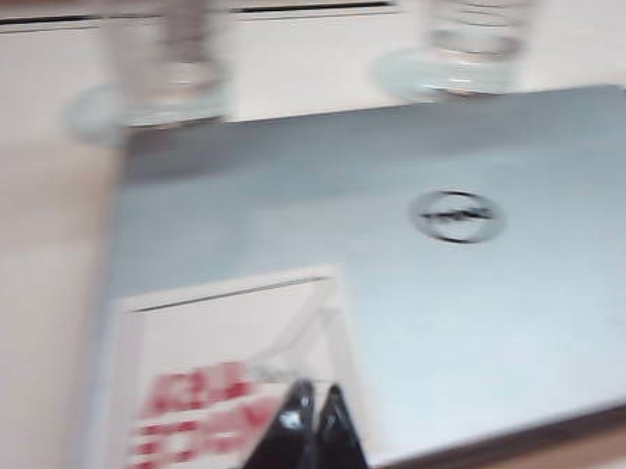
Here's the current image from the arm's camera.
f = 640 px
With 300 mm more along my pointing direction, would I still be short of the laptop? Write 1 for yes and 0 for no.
0
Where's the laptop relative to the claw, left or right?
right
